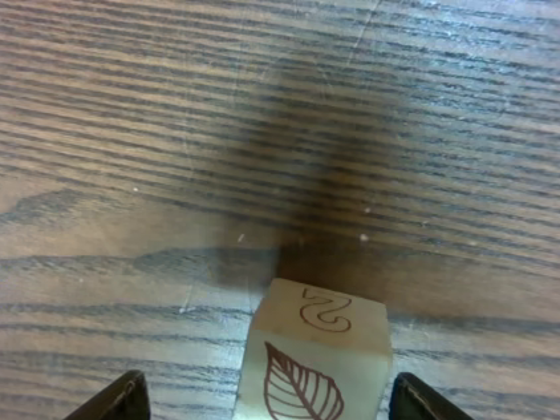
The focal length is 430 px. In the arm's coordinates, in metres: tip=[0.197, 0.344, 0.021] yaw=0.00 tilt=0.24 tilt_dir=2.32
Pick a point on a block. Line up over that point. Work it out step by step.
Block: at (316, 364)
Spot straight below the gripper: (266, 395)
Offset right in the picture ≈ 0.011 m
Offset up in the picture ≈ 0.009 m
Picture right, in the arm's axes = (cos(yaw), sin(yaw)) = (cos(0.00), sin(0.00)) = (1.000, 0.000)
Picture up, in the arm's axes = (-sin(yaw), cos(yaw)) = (0.000, 1.000)
Move = offset right · picture right + offset up · picture up = 0.011 · (1.000, 0.000) + 0.009 · (0.000, 1.000) = (0.011, 0.009) m
New position = tip + move = (0.197, 0.344) + (0.011, 0.009) = (0.208, 0.353) m
Length of the move = √(0.011² + 0.009²) = 0.014 m
Already lined up (within 0.02 m)? 0.014 < 0.02, so yes
